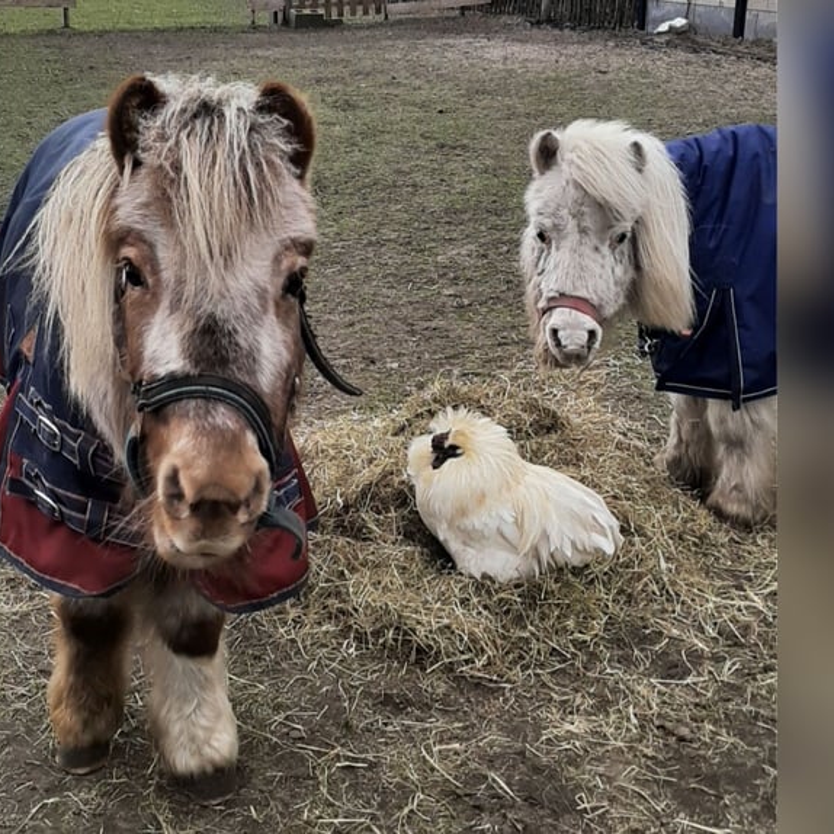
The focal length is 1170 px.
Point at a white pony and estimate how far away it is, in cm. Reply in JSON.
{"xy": [669, 282], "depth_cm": 242.1}
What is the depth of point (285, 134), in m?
1.46
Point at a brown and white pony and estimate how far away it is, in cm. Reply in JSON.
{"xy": [175, 314], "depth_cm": 133.1}
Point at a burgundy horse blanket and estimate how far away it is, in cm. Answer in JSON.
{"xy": [80, 464], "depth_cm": 159.1}
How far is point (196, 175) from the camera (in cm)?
135.0
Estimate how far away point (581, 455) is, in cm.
271.1
